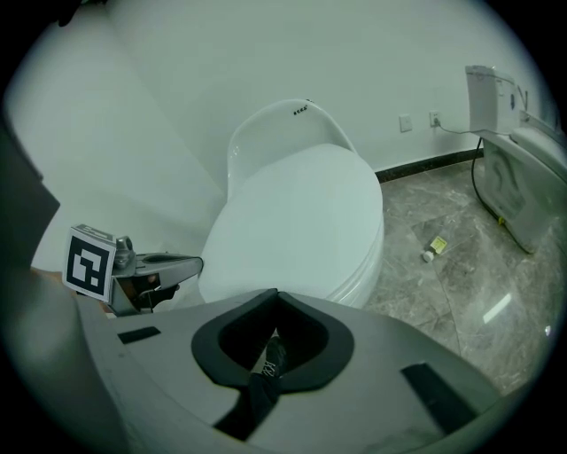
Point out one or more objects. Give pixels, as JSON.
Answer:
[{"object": "lid", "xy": [298, 226]}]

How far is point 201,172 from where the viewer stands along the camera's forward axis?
2.488ft

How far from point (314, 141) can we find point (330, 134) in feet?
0.171

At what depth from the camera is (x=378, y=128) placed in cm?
51.2

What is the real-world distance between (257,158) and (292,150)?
0.399 ft

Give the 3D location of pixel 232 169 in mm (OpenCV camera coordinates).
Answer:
(-171, -195, 431)

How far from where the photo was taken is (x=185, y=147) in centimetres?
65.8

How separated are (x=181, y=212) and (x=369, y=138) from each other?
1.068 metres

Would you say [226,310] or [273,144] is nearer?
[226,310]

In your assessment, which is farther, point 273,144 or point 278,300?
point 273,144

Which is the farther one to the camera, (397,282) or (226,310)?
(397,282)

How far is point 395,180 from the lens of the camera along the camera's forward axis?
673mm

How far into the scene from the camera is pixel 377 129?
517 mm

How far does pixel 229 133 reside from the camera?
0.639 m

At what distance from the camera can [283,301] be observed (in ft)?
0.307

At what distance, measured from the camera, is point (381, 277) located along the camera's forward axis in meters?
0.409

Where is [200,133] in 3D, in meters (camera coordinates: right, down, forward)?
(-0.485, -0.554, 0.635)

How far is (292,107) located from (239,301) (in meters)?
0.485
